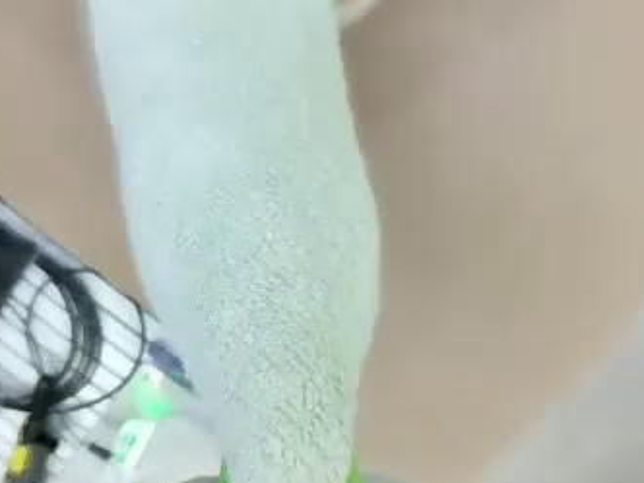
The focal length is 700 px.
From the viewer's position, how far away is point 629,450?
1.658 metres

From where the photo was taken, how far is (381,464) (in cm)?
63.9

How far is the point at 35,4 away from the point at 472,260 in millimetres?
428

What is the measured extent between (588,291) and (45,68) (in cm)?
50.7

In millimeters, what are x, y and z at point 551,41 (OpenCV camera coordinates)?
(189, -162, 541)

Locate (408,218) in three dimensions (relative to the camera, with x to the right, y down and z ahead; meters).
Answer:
(0.071, -0.019, 0.580)

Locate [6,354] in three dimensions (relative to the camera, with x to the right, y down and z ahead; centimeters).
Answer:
(-37.1, 13.4, 76.9)

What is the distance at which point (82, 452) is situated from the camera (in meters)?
0.780

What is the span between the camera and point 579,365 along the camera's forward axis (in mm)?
613

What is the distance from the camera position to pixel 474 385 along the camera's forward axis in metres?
0.617

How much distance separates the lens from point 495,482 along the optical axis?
1.676 metres

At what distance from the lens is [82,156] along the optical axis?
56.9 cm

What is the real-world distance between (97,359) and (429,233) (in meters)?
0.417

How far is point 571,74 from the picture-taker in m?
0.547

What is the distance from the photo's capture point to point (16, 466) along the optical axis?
2.510 ft

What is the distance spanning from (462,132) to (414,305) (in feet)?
0.497

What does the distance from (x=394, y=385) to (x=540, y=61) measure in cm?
30.5

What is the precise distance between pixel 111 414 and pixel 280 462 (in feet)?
2.382
